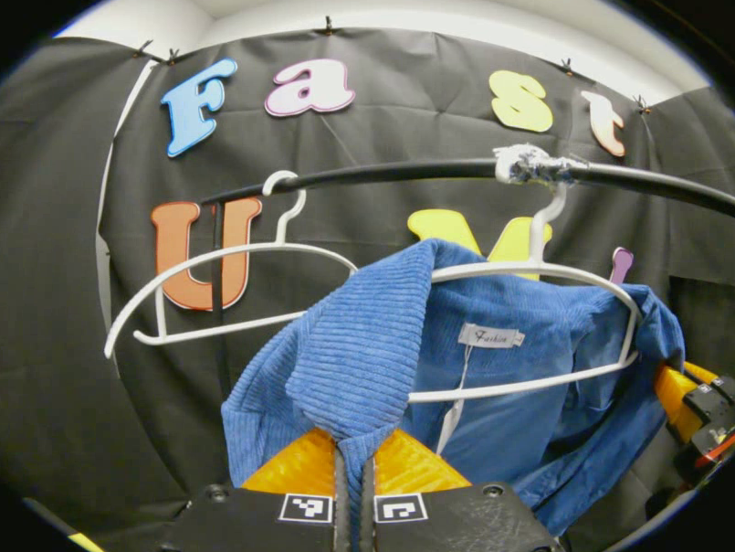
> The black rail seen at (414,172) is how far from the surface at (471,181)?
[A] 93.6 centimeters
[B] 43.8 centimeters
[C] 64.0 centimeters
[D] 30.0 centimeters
[B] 43.8 centimeters
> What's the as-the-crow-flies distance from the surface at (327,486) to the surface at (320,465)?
1.3 centimeters
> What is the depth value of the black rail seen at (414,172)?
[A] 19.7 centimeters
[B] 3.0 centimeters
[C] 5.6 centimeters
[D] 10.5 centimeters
[A] 19.7 centimeters
